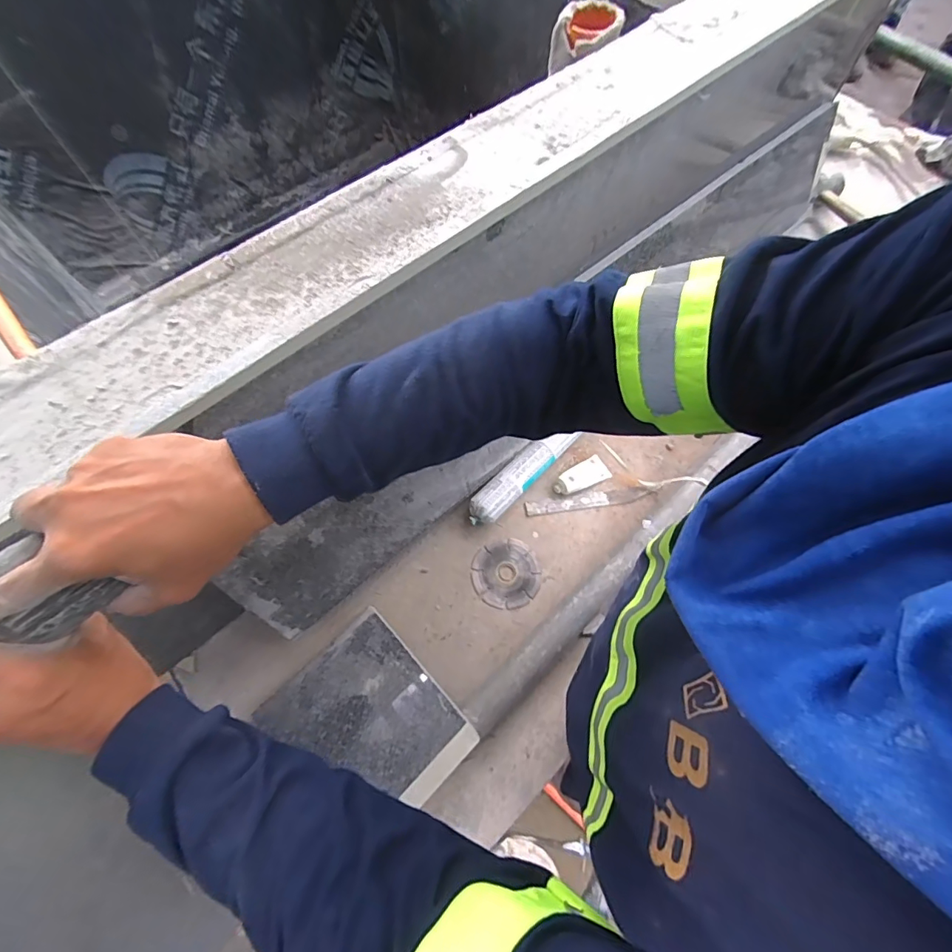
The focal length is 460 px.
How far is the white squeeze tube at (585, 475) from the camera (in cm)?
74.6
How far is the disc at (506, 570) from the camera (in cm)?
69.8
